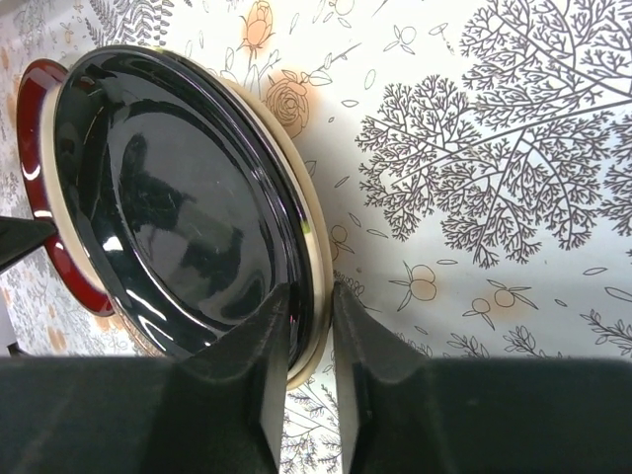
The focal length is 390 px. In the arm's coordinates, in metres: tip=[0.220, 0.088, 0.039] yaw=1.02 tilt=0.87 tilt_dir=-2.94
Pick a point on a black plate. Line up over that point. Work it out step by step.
Black plate: pixel (188, 214)
Going straight down, the gripper lands at: (356, 270)
Offset right in the image: about -0.077 m
Offset up in the image: about 0.020 m
Image right, in the arm's axes = (cos(yaw), sin(yaw)) = (cos(1.02), sin(1.02)) = (0.523, 0.852)
Image up, in the arm's axes = (-sin(yaw), cos(yaw)) = (-0.852, 0.523)
Move = offset right * image right + offset up * image up = -0.077 * (0.523, 0.852) + 0.020 * (-0.852, 0.523) = (-0.057, -0.055) m
New position = tip + move = (0.220, 0.088) + (-0.057, -0.055) = (0.163, 0.033) m
Length of the move = sqrt((-0.057)^2 + (-0.055)^2) = 0.079 m
Already lined up (within 0.02 m)? 0.079 >= 0.02, so no
